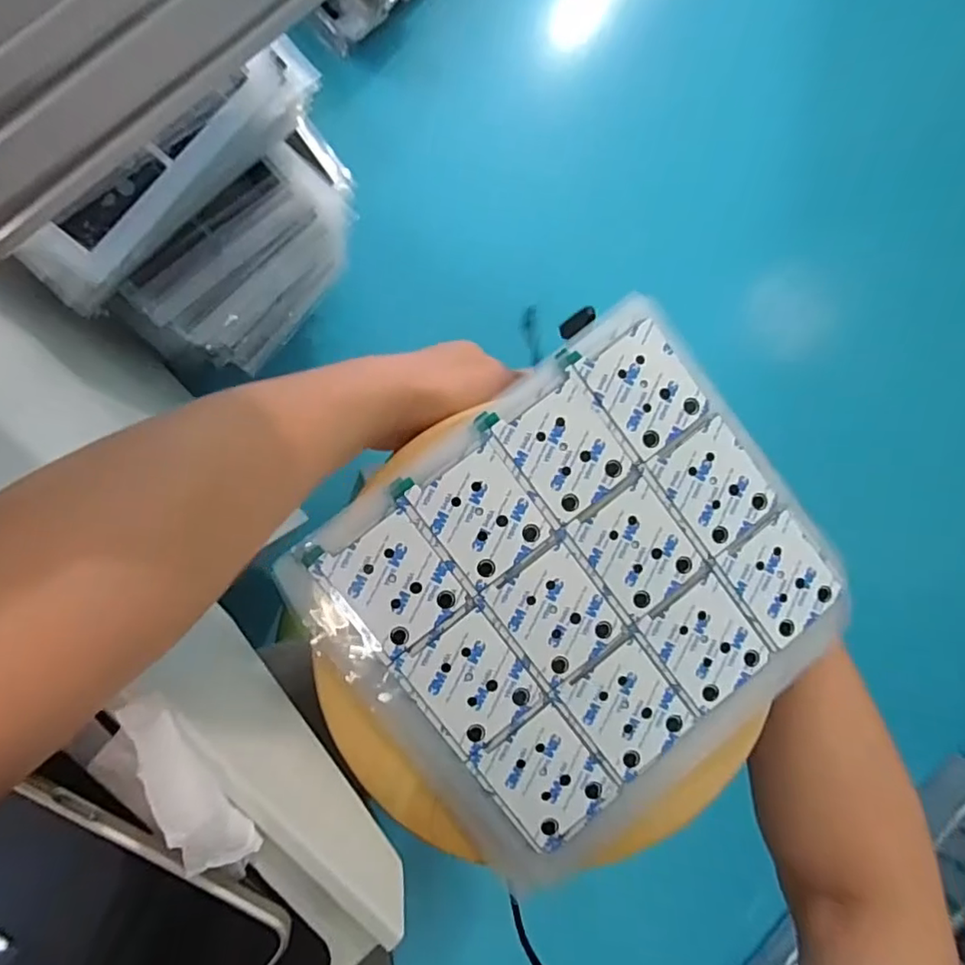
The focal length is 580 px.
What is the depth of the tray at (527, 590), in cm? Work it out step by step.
Edges: (389, 734), (763, 453)
Real size ≈ 27.0 cm
Size in the image = √((763 - 389)² + (734 - 453)²) = 468 px
Depth = focal length × real size / size in the image = 580 × 27.0 / 468 = 33.5 cm
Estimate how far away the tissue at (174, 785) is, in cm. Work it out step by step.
Edges: (113, 713), (252, 856)
Real size ≈ 7.9 cm
Size in the image = √((252 - 113)² + (856 - 713)²) = 199 px
Depth = focal length × real size / size in the image = 580 × 7.9 / 199 = 23.0 cm
